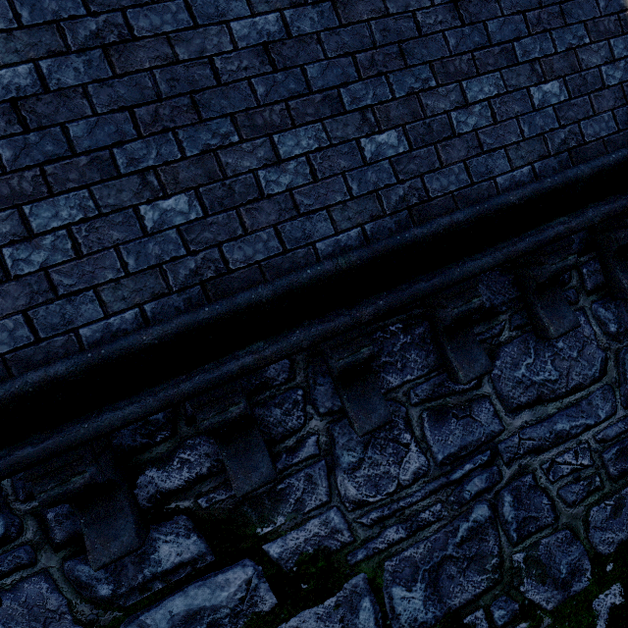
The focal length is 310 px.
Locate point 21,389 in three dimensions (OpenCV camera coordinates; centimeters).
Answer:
(-159, 41, 170)

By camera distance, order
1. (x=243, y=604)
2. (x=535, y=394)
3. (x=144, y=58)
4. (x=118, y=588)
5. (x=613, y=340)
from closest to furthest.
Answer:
1. (x=144, y=58)
2. (x=118, y=588)
3. (x=243, y=604)
4. (x=535, y=394)
5. (x=613, y=340)

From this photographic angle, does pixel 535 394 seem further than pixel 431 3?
Yes

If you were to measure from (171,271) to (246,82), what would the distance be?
4.29 feet

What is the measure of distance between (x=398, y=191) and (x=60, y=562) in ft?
11.6

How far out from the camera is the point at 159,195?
1909 millimetres

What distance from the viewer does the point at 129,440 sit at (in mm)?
2312

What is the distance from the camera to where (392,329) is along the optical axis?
8.97 feet

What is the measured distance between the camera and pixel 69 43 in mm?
1823

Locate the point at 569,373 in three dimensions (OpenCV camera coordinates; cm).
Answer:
(252, 59, 310)

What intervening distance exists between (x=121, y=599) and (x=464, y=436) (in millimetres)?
2995

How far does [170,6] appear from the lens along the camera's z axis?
6.35 feet

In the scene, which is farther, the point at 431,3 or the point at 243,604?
the point at 243,604

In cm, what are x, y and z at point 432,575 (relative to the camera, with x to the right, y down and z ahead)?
(105, 231, 278)

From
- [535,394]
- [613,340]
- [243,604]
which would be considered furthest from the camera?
[613,340]

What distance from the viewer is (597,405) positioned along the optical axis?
10.4 ft

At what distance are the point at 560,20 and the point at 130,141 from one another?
3.41 metres

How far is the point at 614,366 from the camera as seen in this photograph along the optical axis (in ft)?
10.5

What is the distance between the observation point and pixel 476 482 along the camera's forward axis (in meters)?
2.88

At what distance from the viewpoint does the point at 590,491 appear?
10.3ft

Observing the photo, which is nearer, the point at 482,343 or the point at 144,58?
the point at 144,58

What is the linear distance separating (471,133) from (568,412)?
9.10 feet

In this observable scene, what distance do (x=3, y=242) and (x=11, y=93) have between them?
0.84 meters
